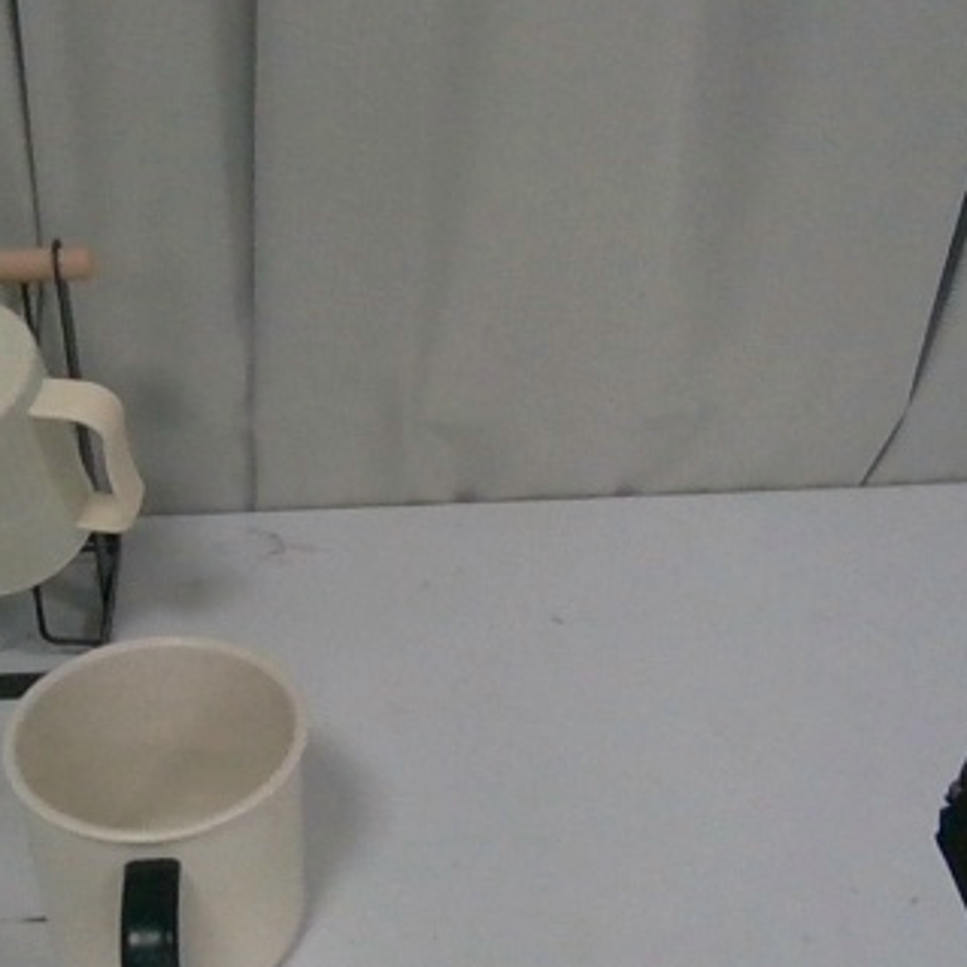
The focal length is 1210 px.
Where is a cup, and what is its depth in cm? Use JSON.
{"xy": [156, 753], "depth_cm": 44.1}
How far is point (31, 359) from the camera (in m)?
0.436
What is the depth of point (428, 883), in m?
0.431
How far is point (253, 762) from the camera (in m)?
0.425
